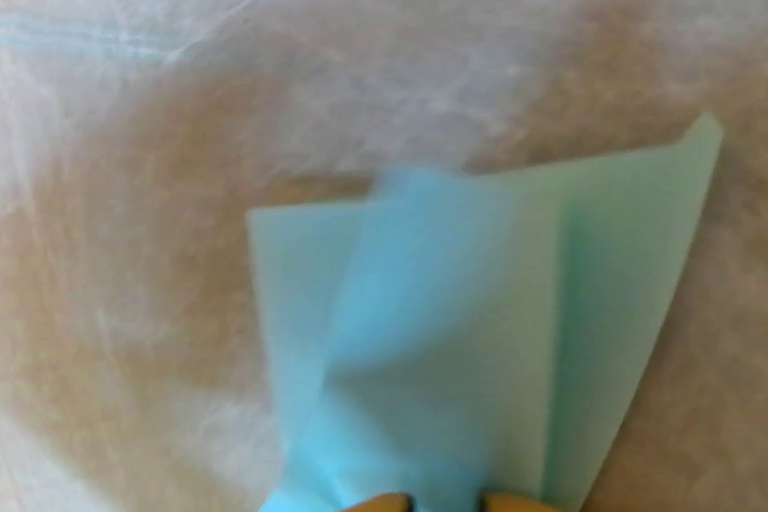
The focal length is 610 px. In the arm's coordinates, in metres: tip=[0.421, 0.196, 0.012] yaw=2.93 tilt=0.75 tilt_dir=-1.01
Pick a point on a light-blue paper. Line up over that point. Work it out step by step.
Light-blue paper: pixel (462, 333)
Going straight down, the gripper lands at: (465, 481)
Error right in the image: about 0.000 m
Error up in the image: about 0.027 m
Image right, in the arm's axes = (cos(yaw), sin(yaw)) = (cos(2.93), sin(2.93)) = (-0.978, 0.210)
Image up, in the arm's axes = (-sin(yaw), cos(yaw)) = (-0.210, -0.978)
Move = error right * image right + error up * image up = 0.000 * (-0.978, 0.210) + 0.027 * (-0.210, -0.978) = (-0.006, -0.026) m
Target = tip + move = (0.421, 0.196) + (-0.006, -0.026) = (0.415, 0.170) m
Distance to move = sqrt((-0.006)^2 + (-0.026)^2) = 0.027 m
Lined up already (within 0.02 m)? 0.027 >= 0.02, so no
